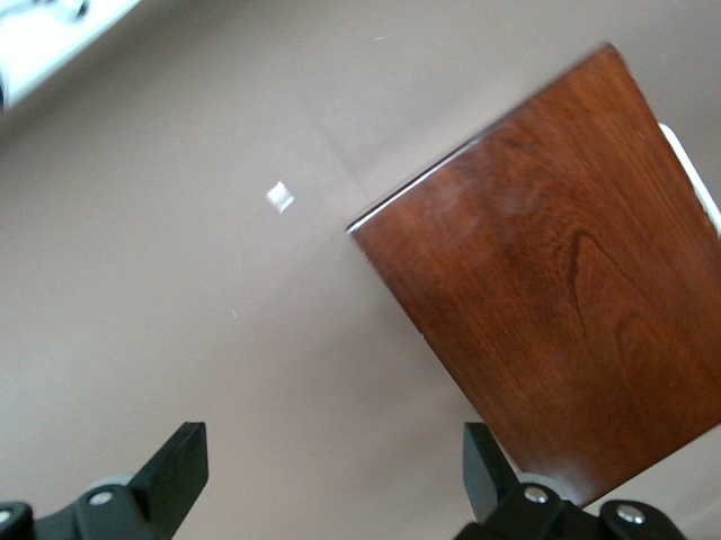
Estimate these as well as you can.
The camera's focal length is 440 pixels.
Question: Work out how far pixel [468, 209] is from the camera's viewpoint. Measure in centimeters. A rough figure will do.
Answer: 36 cm from the camera.

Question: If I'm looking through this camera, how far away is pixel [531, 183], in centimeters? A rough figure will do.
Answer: 36 cm, roughly.

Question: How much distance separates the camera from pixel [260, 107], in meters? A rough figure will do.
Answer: The depth is 0.54 m.

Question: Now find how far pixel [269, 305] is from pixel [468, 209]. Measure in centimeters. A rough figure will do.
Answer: ~32 cm

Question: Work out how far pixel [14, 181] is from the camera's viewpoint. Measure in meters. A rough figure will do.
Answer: Approximately 0.55 m.

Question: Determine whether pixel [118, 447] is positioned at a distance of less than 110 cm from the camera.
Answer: Yes

